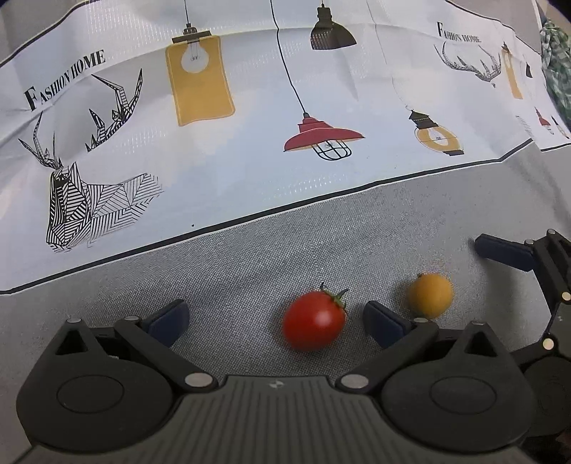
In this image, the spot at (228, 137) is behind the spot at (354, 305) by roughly 3.0 in.
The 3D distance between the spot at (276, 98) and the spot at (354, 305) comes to 8.6 in.
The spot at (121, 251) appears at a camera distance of 6.6 in.
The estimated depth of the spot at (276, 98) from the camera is 9.9 in.
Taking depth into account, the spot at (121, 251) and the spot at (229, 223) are 3.3 in apart.
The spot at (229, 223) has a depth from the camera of 7.1 in.
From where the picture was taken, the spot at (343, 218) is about 7.2 in away.
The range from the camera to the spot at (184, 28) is 7.7 in.
